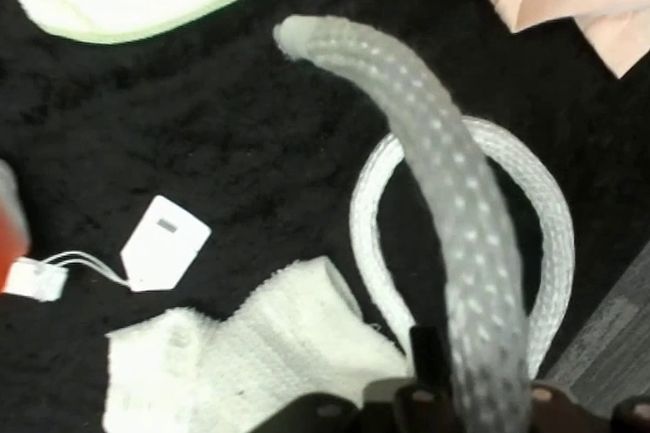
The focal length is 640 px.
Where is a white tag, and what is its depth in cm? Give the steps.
Position in the image: (170, 236)
Edge pixels: (132, 233), (186, 268)
Apparent span = sqrt((186 - 132)^2 + (268 - 233)^2) = 64 px
Physical span: about 3.3 cm
Depth = focal length * physical span / apparent span = 640 * 3.3 / 64 = 33.0 cm
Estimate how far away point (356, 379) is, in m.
0.348
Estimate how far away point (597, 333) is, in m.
1.384
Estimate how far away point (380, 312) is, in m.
0.355
